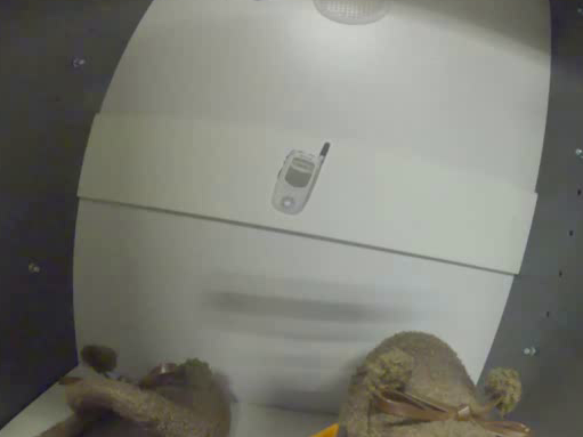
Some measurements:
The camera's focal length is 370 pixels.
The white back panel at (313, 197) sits 260 mm from the camera.
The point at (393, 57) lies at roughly 258 mm from the camera.
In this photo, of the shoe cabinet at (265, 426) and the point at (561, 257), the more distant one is the shoe cabinet at (265, 426).
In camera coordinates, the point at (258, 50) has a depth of 262 mm.
